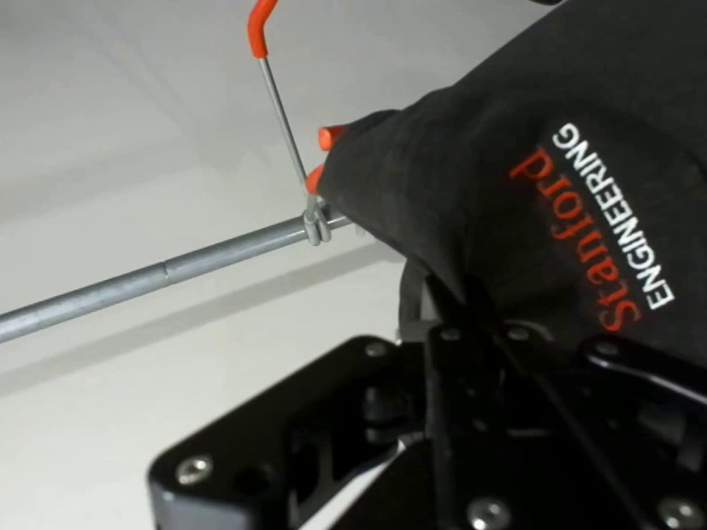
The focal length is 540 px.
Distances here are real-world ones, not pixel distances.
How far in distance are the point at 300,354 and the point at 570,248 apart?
56.5 centimetres

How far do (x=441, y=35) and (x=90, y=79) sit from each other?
0.625 metres

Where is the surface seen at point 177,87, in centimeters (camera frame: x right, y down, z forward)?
(-29.4, -29.5, 90.4)

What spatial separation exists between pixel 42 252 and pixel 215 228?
0.755 ft

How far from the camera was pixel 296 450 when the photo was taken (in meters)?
0.097

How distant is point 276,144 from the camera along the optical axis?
876 mm

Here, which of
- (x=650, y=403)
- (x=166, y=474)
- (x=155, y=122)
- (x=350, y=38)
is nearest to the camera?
(x=166, y=474)

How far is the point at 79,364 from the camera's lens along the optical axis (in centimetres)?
65.6

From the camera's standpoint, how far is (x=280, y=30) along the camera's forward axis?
1009 millimetres

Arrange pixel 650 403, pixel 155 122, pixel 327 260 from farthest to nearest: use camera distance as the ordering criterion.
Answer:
pixel 155 122 → pixel 327 260 → pixel 650 403

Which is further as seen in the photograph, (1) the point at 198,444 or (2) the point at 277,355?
(2) the point at 277,355

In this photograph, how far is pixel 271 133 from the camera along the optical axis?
885 mm

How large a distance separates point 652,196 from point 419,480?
0.125 metres

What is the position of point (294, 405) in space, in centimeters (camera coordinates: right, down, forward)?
(-1.1, 2.6, 10.1)

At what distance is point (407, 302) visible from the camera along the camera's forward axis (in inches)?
6.92

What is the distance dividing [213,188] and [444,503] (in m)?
0.799

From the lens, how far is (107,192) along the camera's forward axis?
0.794m

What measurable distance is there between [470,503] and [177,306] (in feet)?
2.206

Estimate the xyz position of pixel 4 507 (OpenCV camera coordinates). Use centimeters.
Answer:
(-39.0, 27.1, 60.8)

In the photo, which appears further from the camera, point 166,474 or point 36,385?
point 36,385

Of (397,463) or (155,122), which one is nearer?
(397,463)

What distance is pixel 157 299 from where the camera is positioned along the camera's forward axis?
69.4 cm

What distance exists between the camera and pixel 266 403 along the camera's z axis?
102 mm
